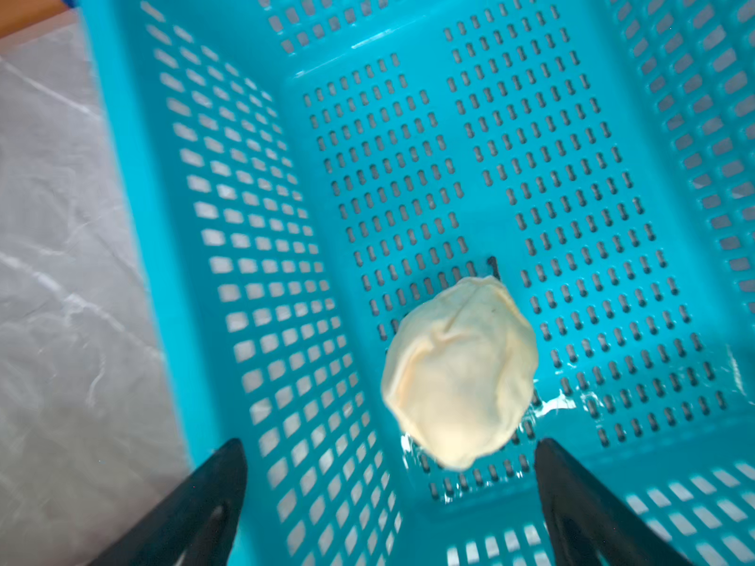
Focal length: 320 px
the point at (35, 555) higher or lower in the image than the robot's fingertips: lower
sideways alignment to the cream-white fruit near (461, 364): right by 0.028 metres
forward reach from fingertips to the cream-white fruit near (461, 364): 0.039 metres
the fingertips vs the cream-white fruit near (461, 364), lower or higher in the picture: lower
